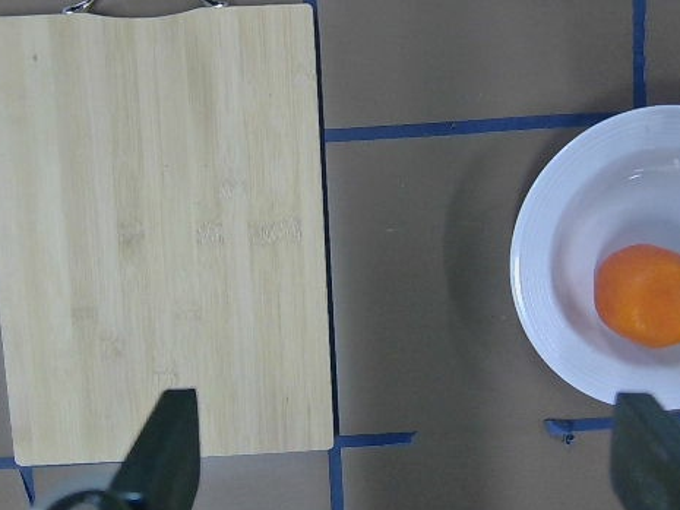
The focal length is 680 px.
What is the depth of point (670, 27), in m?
0.499
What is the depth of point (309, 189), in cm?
49.6
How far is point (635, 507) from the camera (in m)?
0.135
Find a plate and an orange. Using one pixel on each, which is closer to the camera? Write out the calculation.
Plate: at (660, 176), depth ≈ 49.5 cm
Orange: at (651, 290), depth ≈ 44.9 cm
Compare the depths: 44.9 < 49.5
Answer: orange
